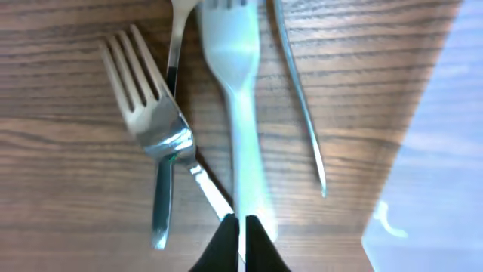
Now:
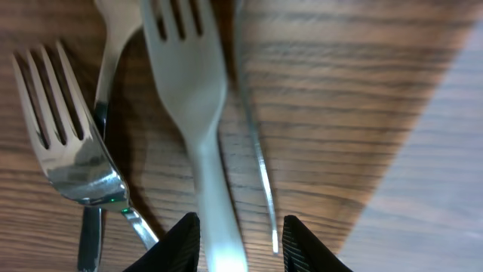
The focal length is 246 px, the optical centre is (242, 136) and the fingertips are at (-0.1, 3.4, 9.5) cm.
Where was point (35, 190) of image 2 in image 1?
[117, 158]
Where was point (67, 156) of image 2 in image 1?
[147, 115]
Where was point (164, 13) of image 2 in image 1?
out of view
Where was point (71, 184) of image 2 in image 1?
[151, 141]
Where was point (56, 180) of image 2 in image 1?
[140, 137]
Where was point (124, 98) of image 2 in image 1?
[185, 65]
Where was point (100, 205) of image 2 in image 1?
[173, 162]
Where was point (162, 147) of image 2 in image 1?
[216, 107]
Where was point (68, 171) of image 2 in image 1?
[149, 128]
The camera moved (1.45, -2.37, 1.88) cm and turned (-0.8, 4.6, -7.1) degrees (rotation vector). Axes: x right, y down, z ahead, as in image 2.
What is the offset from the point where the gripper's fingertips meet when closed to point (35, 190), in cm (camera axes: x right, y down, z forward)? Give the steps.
Same point in image 1: (117, 158)
Lens distortion: small
Corrected for the turn = (117, 158) rotated by (0.8, -4.6, 7.1) degrees = (90, 138)
Shift in x = 90 - 35 = 55 px
Pixels from centre = 90 - 242 = -152 px
Depth = (focal length * move right - pixels from centre * move ahead) / shift = (246 * 1.45 - (-152) * 1.88) / 55 = (356.7 - (-285.76)) / 55 = 642.46 / 55 = 11.7 cm
Right of the camera ≈ -10.0 cm
Down from the camera ≈ 2.6 cm
Offset = (right, down, depth) - fingertips = (-10.0, 2.6, 11.7) - (-0.1, 3.4, 9.5) = (-9.9, -0.8, 2.2) cm
If I closed now, would that point be between the fingertips? no
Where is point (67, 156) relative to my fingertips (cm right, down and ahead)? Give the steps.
Same point in image 1: (147, 115)
Lens distortion: small
Corrected for the turn = (147, 115) rotated by (0.8, -4.6, 7.1) degrees = (127, 97)
Shift in x = 127 - 67 = 60 px
Pixels from centre = 127 - 242 = -115 px
Depth = (focal length * move right - pixels from centre * move ahead) / shift = (246 * 1.45 - (-115) * 1.88) / 60 = (356.7 - (-216.2)) / 60 = 572.9 / 60 = 9.5 cm
Right of the camera = (x - centre x) * depth / focal length = (67 - 242) * 9.5 / 246 = -6.8 cm
Down from the camera = (y - centre y) * depth / focal length = (156 - 136) * 9.5 / 246 = 0.8 cm
Offset = (right, down, depth) - fingertips = (-6.8, 0.8, 9.5) - (-0.1, 3.4, 9.5) = (-6.7, -2.6, 0.0) cm
If I closed now, would that point be between the fingertips? no
